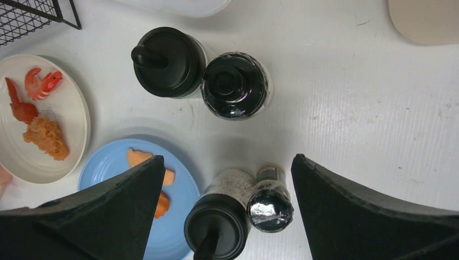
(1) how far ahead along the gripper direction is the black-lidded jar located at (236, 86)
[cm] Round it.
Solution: The black-lidded jar located at (236, 86) is 5 cm ahead.
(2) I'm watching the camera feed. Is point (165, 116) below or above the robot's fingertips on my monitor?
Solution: In the picture, point (165, 116) is above the robot's fingertips.
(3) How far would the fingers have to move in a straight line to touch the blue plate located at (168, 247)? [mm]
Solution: 271 mm.
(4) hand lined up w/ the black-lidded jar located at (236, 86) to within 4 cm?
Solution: Yes
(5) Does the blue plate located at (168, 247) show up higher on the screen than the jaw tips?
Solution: No.
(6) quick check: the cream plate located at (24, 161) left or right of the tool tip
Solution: Left, as far as I can tell.
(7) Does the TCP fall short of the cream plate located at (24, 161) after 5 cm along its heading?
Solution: Yes
